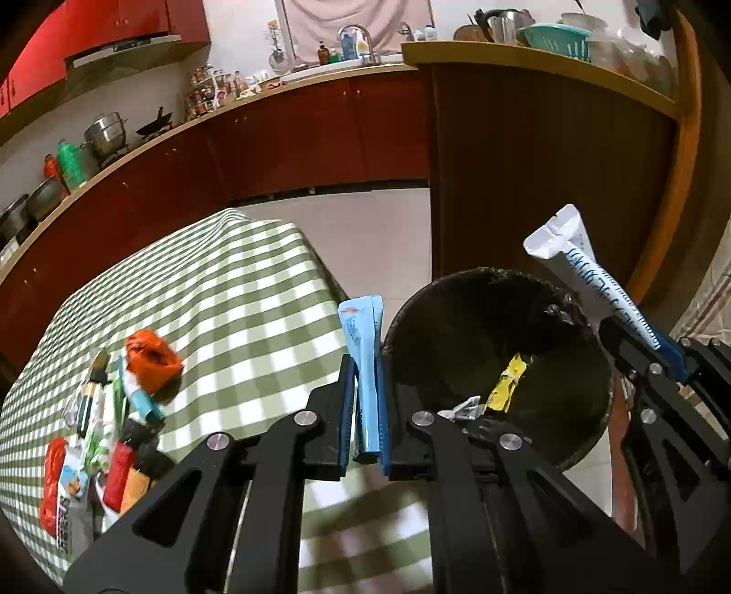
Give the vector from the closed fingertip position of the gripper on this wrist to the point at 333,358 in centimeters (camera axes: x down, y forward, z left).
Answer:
(0.2, 3.4, 2.0)

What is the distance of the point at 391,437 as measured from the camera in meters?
0.073

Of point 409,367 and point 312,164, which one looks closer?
point 409,367

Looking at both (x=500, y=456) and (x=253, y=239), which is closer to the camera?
(x=500, y=456)

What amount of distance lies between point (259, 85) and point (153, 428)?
7.388 feet

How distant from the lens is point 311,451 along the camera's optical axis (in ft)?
0.226

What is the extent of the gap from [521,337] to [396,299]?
0.755 m

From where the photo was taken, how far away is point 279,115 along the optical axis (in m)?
1.364

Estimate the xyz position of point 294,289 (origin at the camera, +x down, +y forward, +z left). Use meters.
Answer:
(-0.006, 0.214, 0.056)

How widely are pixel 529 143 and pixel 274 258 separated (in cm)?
45.8

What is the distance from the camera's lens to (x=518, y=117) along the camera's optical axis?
0.355 meters

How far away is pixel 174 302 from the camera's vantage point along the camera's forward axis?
0.775 ft

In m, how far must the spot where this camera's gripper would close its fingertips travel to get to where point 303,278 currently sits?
0.115

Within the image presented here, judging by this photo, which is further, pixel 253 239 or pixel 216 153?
pixel 216 153

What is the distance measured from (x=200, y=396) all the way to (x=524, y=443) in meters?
0.176

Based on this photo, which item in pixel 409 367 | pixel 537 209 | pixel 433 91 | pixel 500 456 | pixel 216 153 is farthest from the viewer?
pixel 216 153

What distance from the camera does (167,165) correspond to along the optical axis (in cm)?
121.7

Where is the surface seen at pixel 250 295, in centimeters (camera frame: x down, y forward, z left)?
(-0.1, 21.5, 9.4)

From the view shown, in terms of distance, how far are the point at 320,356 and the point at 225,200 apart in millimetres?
2069

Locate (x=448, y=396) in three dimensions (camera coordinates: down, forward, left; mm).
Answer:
(108, 283, -89)

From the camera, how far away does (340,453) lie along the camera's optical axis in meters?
0.069

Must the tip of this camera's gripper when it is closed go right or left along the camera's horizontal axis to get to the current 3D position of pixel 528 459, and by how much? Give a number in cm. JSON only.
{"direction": "right", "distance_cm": 4.3}

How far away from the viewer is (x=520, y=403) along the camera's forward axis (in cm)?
26.9

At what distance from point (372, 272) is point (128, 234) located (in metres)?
1.270

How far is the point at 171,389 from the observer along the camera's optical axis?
6.41 inches

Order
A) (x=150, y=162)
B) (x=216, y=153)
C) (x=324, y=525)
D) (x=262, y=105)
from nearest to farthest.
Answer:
(x=324, y=525) < (x=150, y=162) < (x=262, y=105) < (x=216, y=153)

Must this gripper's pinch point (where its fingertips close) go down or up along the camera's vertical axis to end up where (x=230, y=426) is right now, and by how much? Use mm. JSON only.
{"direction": "down", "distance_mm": 40}
